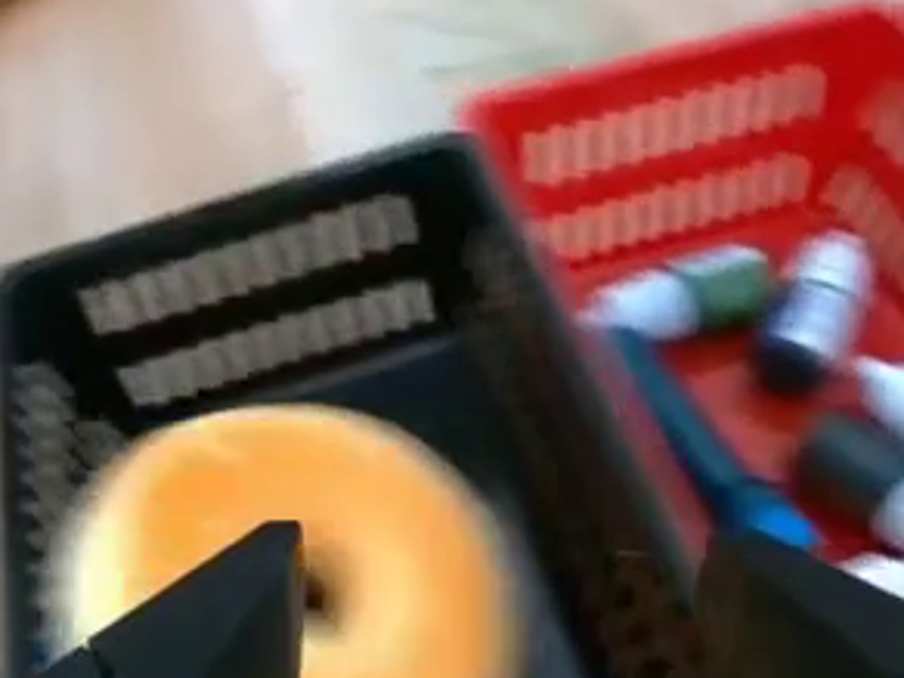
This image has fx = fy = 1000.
In reality, the small bottle at (x=806, y=335) is 2.0 cm wide.
Between the red basket at (x=756, y=137) and the pale orange-edged donut at (x=413, y=660), the greater distance from the camera belongs to the red basket.
The small bottle at (x=806, y=335) has a depth from the camera of 23.3 cm.
